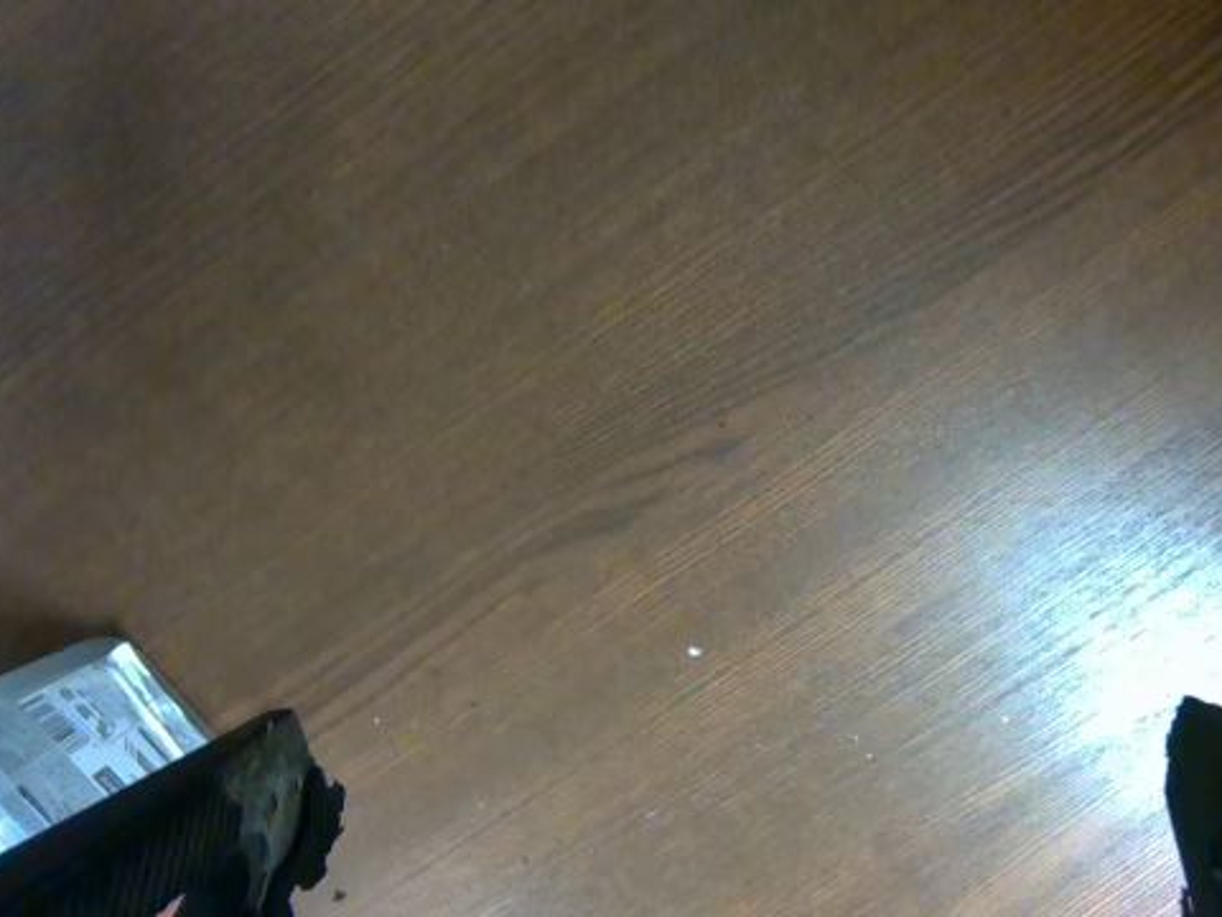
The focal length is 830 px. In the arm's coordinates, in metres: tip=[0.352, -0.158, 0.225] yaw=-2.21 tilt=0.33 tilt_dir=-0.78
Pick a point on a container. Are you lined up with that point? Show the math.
Container: at (34, 742)
Where the gripper would land: (682, 483)
Error right in the picture ≈ -0.204 m
Error up in the picture ≈ -0.073 m
Picture right, in the arm's axes = (cos(yaw), sin(yaw)) = (cos(-2.21), sin(-2.21)) = (-0.597, -0.803)
Picture up, in the arm's axes = (-sin(yaw), cos(yaw)) = (0.803, -0.597)
Move = error right * picture right + error up * picture up = -0.204 * (-0.597, -0.803) + (-0.073) * (0.803, -0.597) = (0.063, 0.207) m
New position = tip + move = (0.352, -0.158) + (0.063, 0.207) = (0.415, 0.049) m
Distance to move = sqrt(0.063^2 + 0.207^2) = 0.216 m
Lined up (within 0.02 m)? 0.216 >= 0.02, so no
